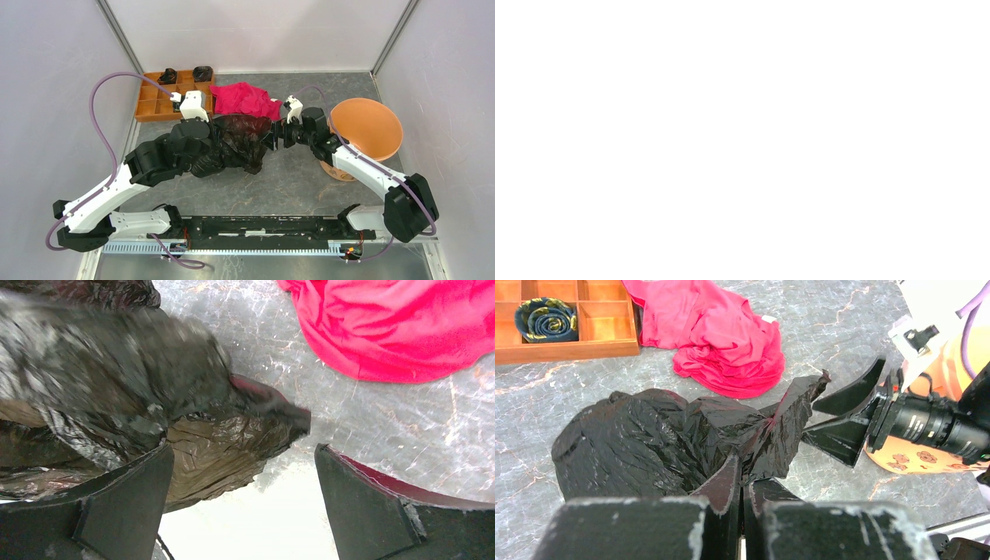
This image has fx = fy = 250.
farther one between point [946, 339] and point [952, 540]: point [952, 540]
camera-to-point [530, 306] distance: 41 centimeters
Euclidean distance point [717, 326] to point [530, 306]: 31 centimeters
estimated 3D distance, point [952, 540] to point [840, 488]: 20 centimeters
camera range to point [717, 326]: 50 centimeters
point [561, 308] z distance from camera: 43 centimeters
